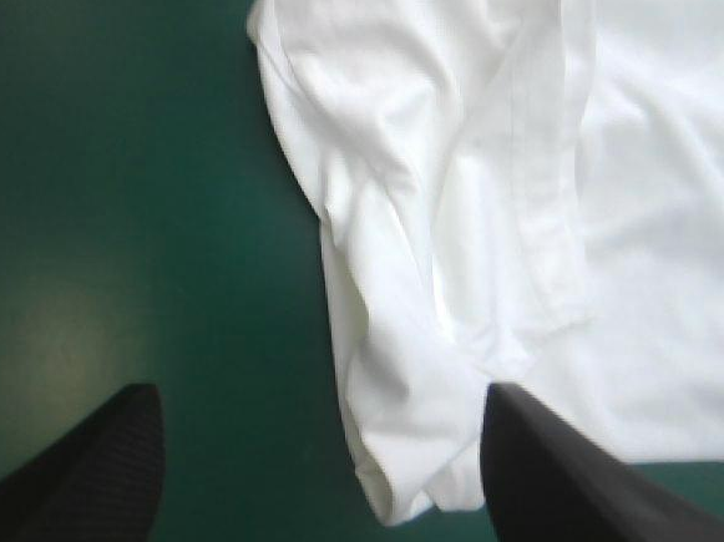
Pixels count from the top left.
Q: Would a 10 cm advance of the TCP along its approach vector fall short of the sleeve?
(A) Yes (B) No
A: A
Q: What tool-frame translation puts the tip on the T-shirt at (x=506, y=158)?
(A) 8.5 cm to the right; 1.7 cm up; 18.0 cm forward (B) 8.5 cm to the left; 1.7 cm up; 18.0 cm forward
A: A
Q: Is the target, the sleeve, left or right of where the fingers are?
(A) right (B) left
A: A
